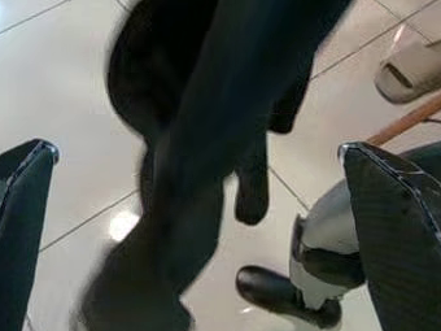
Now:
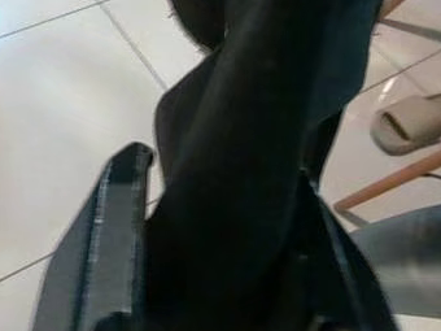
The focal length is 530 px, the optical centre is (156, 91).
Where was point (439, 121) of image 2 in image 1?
out of view
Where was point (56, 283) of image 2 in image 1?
on the gripper
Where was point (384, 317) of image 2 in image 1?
on the gripper
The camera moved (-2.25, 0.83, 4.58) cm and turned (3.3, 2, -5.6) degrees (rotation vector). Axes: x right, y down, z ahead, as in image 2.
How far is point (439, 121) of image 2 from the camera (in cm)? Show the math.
Match in image 1: out of view, so can't triangulate
Depth by eye ≈ 106.0 cm
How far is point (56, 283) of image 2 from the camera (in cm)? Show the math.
Match in image 1: it moves with the camera, so can't triangulate
Depth by eye ≈ 6.9 cm
